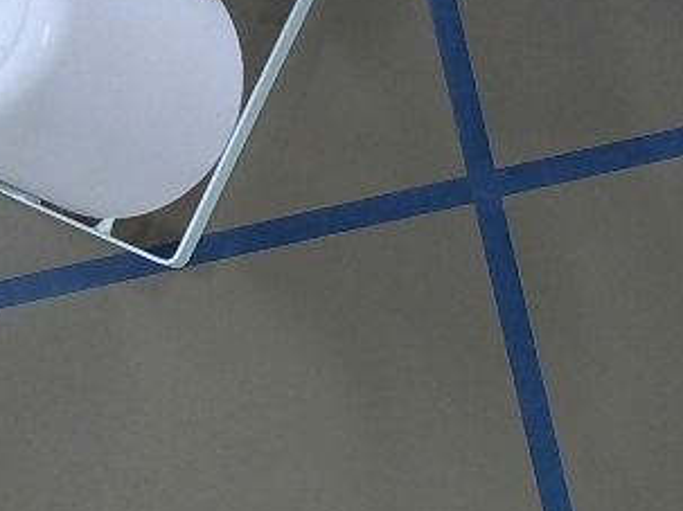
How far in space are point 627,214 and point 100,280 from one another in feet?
0.61

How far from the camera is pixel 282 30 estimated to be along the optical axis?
376 mm

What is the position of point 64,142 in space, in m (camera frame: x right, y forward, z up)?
(-0.062, 0.240, 0.025)

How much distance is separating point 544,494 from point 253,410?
4.15 inches

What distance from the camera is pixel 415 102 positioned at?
373 mm

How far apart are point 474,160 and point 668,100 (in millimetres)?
71

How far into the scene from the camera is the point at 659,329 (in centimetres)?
35.7

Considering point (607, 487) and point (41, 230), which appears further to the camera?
point (41, 230)

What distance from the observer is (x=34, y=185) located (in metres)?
0.26

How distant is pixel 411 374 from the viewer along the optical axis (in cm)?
36.4

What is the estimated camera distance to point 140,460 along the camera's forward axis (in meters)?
0.37

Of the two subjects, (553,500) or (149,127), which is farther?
(553,500)

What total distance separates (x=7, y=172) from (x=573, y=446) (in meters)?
0.21

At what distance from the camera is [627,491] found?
35.3cm

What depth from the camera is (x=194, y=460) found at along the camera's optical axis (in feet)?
1.21

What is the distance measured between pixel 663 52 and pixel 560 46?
0.119 ft

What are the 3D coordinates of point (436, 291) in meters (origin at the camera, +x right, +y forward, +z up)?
(0.033, 0.366, -0.013)

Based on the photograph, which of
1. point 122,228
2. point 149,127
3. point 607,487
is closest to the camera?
point 149,127

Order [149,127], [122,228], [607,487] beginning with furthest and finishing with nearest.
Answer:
1. [122,228]
2. [607,487]
3. [149,127]

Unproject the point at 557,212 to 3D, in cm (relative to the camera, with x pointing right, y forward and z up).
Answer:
(7.6, 36.5, 1.5)

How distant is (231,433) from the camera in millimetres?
368

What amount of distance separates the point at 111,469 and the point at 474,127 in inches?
6.92
